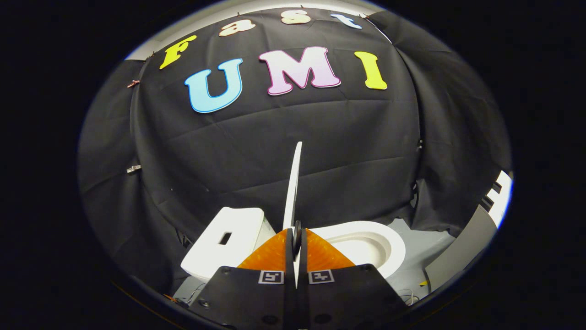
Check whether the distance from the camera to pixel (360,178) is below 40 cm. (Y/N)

N

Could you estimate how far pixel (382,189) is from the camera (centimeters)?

85.7 cm

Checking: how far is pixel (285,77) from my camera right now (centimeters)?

59.4 cm

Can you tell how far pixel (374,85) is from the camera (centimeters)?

63.0 cm

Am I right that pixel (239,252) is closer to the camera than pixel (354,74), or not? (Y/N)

Y

